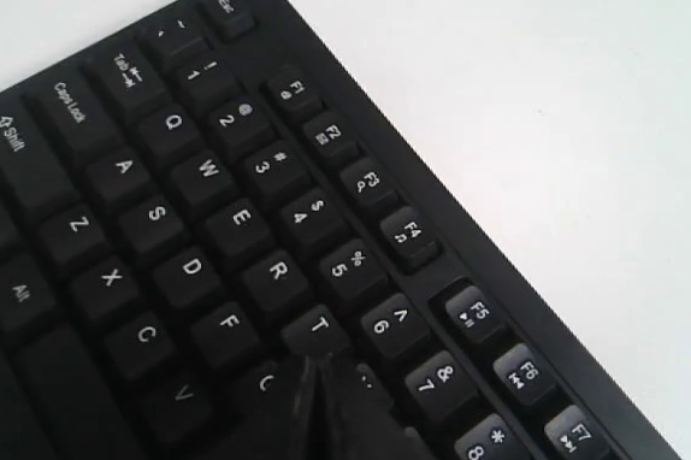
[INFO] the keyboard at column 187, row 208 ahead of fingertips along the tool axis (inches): 2.4
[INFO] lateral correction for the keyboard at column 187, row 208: left
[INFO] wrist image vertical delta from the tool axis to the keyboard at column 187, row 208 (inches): up by 1.2
